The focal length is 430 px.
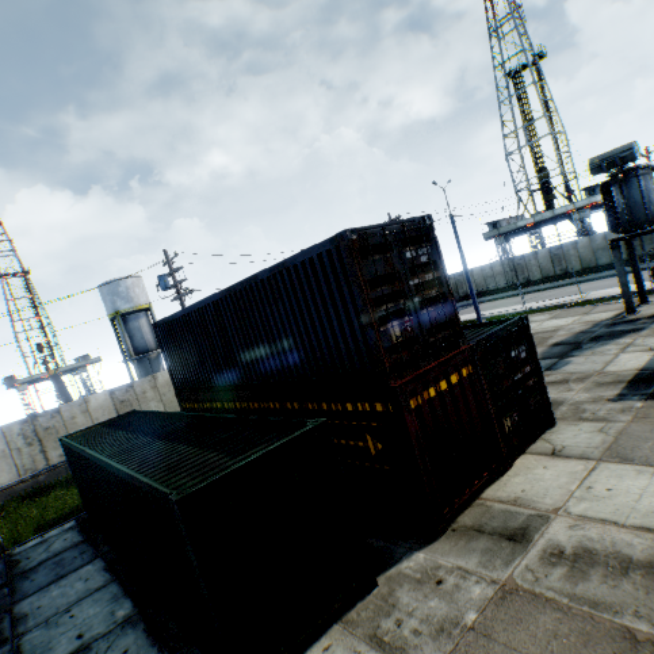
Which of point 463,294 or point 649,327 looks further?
point 463,294

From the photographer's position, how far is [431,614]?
6.30 metres

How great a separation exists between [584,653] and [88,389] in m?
88.5

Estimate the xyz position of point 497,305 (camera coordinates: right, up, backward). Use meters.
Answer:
(15.55, 1.91, -39.30)

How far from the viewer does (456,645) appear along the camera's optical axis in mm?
5646

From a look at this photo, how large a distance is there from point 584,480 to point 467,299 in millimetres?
43008

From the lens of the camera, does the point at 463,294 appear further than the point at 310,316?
Yes

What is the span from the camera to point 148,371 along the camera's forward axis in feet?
141

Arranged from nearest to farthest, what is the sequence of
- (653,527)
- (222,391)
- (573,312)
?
(653,527) < (222,391) < (573,312)

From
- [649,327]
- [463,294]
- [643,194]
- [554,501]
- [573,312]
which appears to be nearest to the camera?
[554,501]

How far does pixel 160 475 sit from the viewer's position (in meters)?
7.16

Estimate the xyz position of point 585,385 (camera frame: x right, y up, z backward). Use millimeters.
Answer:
(8028, -1826, -13295)

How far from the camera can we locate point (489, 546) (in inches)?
290

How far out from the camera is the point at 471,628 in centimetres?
582

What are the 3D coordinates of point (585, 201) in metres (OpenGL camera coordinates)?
(27.34, 13.23, -45.69)

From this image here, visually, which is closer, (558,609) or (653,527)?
(558,609)

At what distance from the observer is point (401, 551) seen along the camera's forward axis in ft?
26.1

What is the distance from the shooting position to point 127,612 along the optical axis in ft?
28.6

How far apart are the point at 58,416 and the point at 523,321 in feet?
74.1

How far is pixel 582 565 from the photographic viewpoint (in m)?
6.32

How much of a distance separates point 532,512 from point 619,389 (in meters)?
6.46

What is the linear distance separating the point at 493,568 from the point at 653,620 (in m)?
2.15

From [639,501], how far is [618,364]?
827 cm
